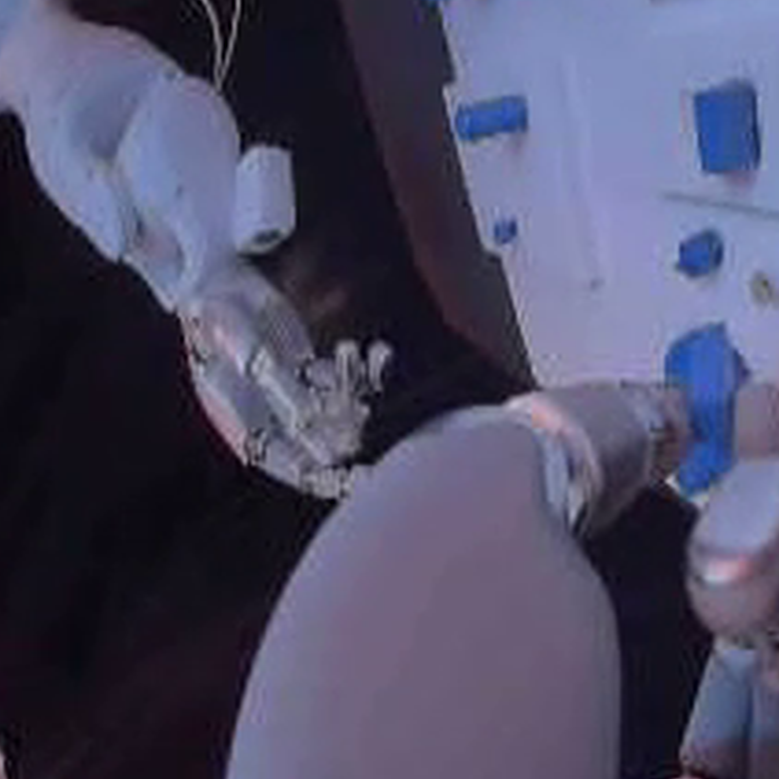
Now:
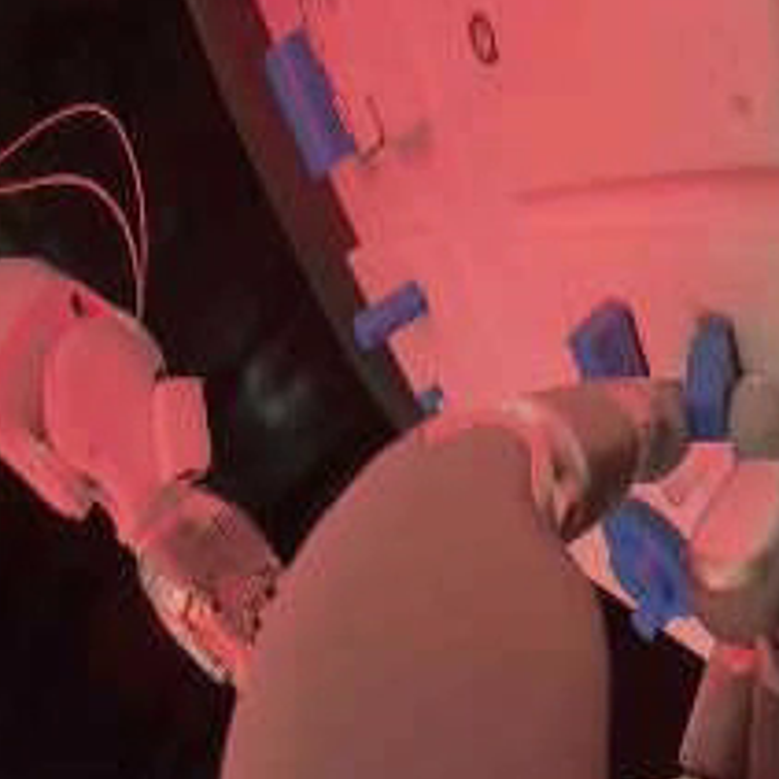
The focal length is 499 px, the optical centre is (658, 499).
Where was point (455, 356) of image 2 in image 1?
[544, 167]
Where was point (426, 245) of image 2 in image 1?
[540, 54]
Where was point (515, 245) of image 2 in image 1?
[641, 41]
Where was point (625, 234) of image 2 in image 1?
[762, 19]
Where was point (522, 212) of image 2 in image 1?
[658, 7]
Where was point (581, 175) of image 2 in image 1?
out of view
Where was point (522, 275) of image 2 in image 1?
[642, 72]
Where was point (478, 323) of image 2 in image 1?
[578, 135]
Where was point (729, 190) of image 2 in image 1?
out of view
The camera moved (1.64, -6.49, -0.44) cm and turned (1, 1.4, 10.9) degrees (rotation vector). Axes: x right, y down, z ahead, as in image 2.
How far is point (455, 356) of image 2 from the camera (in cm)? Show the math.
In image 1: (544, 167)
Lens distortion: too large to triangulate
Depth ≈ 27.8 cm
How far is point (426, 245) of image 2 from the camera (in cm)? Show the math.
In image 1: (540, 54)
Lens distortion: too large to triangulate
Depth ≈ 23.3 cm
